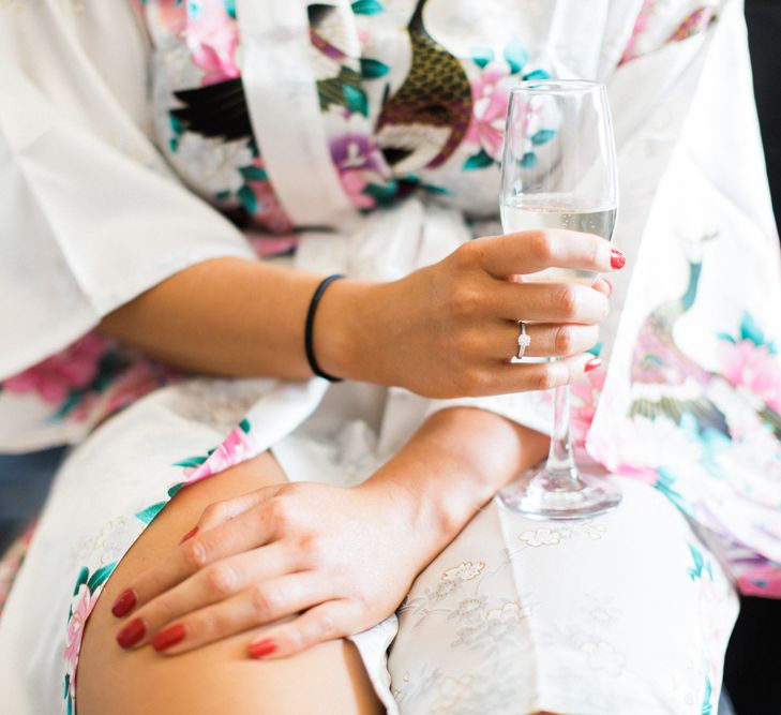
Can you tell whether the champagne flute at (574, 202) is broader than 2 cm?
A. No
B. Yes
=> B
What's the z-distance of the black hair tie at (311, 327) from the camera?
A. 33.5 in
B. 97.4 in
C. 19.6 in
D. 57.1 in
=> A
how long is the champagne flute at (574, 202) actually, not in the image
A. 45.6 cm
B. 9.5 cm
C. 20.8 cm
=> C
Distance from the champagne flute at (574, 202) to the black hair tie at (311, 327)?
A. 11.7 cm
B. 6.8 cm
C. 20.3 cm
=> C
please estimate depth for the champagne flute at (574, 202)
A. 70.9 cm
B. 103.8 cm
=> A
